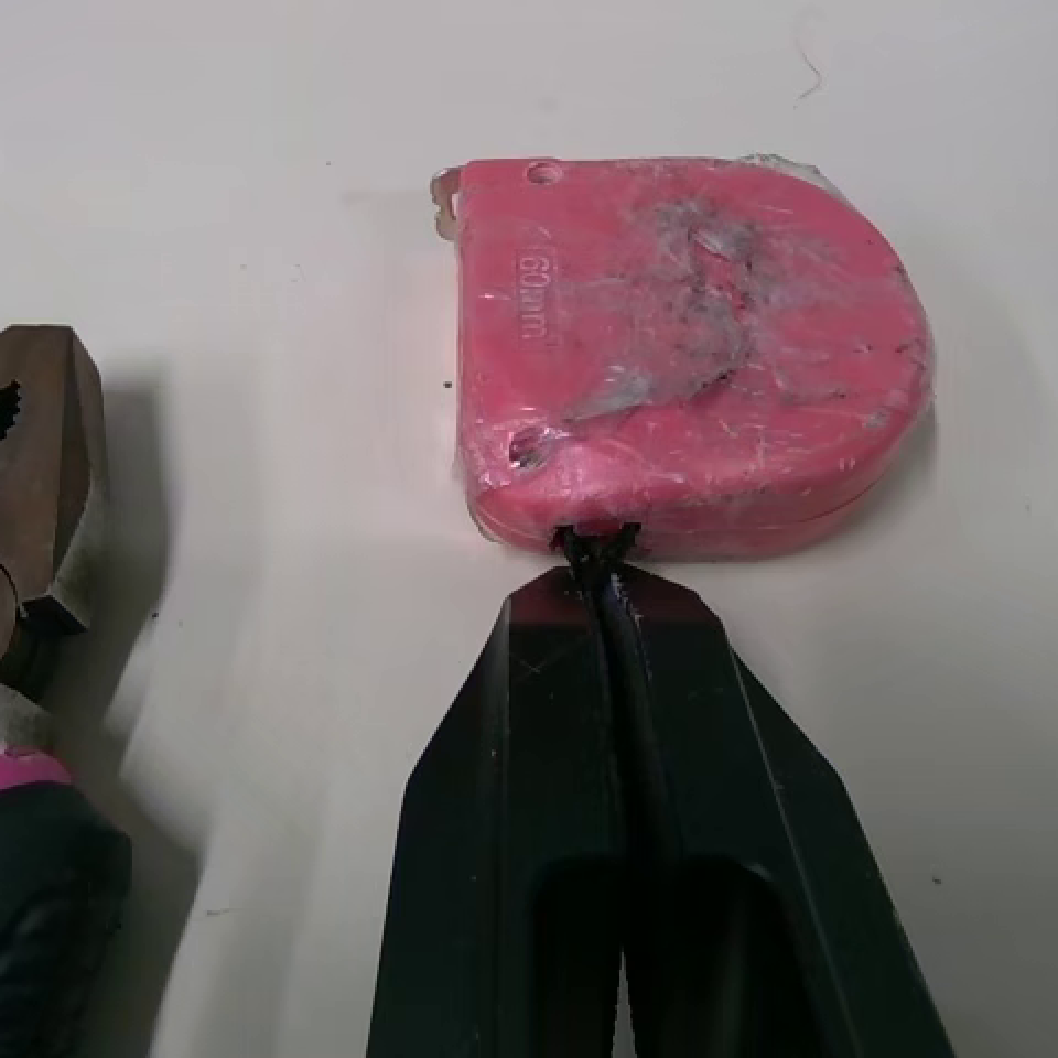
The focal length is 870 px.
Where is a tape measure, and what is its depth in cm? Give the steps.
Pixel: (691, 351)
Edge pixels: (457, 359), (933, 359)
Apparent size = 933 − 457 = 476 px
Physical size ≈ 5.6 cm
Depth = focal length × physical size / apparent size = 870 × 5.6 / 476 = 10.2 cm
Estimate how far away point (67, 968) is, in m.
0.073
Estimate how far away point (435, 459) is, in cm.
10.7
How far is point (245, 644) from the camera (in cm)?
9.7
